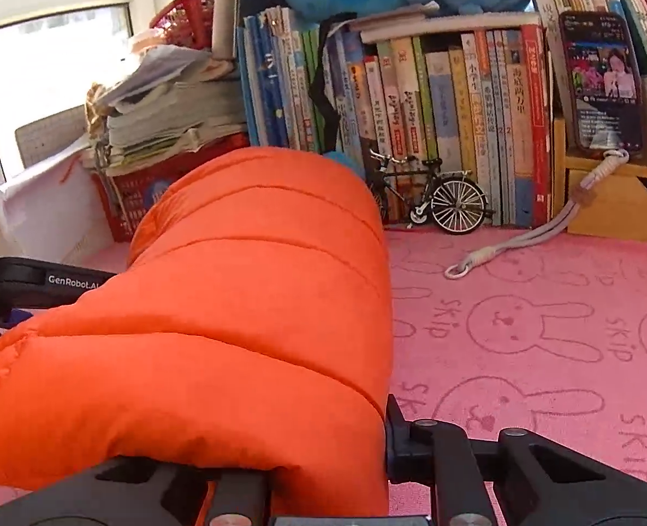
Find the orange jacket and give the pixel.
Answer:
(246, 314)

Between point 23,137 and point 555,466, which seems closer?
point 555,466

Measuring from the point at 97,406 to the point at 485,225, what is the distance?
42.6cm

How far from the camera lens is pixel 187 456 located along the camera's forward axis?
0.218ft

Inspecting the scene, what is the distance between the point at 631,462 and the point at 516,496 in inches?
5.81

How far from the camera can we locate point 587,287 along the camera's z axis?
1.005ft

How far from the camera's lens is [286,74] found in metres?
0.422

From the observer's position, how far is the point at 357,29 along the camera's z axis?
0.388 metres

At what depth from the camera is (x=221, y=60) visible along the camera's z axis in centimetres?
44.2

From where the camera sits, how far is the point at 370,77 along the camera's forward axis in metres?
0.411

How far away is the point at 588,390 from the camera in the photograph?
19.6 cm

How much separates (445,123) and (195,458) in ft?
1.344

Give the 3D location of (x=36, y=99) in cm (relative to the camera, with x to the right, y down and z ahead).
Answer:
(-51.7, -30.7, 55.7)

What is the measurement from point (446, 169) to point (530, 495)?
1.315 feet

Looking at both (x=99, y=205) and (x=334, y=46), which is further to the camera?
(x=99, y=205)

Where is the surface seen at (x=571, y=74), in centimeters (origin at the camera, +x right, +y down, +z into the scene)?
(23.3, -19.1, 31.1)

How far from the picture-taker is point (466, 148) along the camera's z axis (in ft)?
1.318

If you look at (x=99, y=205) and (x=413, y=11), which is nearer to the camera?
(x=413, y=11)
